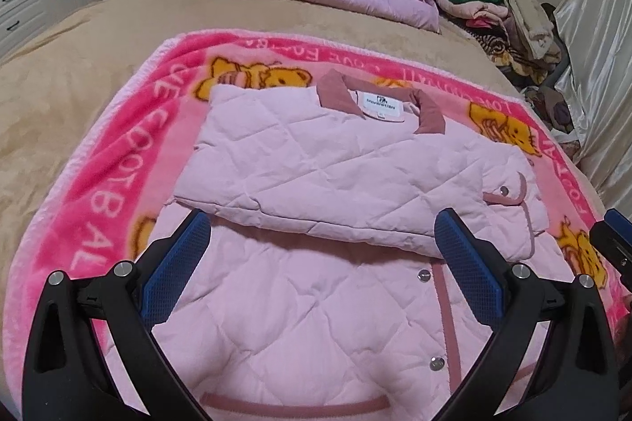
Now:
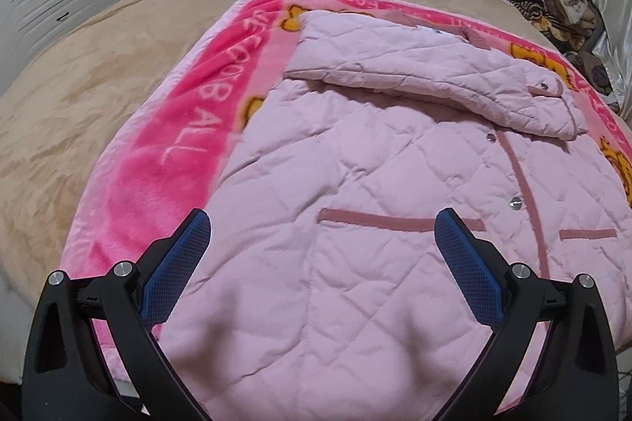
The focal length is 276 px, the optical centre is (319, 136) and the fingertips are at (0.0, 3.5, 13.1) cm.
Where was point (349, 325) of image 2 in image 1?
out of view
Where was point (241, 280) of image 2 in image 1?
out of view
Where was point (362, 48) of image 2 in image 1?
[267, 168]
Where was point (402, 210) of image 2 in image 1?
[293, 397]
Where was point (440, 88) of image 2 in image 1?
[361, 238]
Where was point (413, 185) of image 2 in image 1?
[309, 365]
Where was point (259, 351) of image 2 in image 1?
out of view
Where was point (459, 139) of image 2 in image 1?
[380, 292]
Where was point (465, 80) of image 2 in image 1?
[399, 219]
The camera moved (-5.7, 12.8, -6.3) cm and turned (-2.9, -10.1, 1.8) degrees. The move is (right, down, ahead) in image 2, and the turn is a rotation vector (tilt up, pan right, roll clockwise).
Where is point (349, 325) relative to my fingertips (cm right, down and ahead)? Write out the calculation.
In image 1: out of view, so can't triangulate
Depth by eye ≈ 14.0 cm
Right of the camera ≈ 1.8 cm
Down from the camera ≈ 11.6 cm
From the fingertips = (right, down, depth) - fingertips = (1.8, 11.6, 14.0) - (0.0, 3.5, 13.1) = (1.8, 8.1, 0.9) cm
Between the fingers? no
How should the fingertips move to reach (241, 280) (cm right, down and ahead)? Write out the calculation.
In image 1: out of view, so can't triangulate
Depth by eye ≈ 15.0 cm
Right of the camera ≈ -4.8 cm
Down from the camera ≈ 9.0 cm
From the fingertips = (right, down, depth) - fingertips = (-4.8, 9.0, 15.0) - (0.0, 3.5, 13.1) = (-4.8, 5.5, 1.9) cm
Between the fingers? no
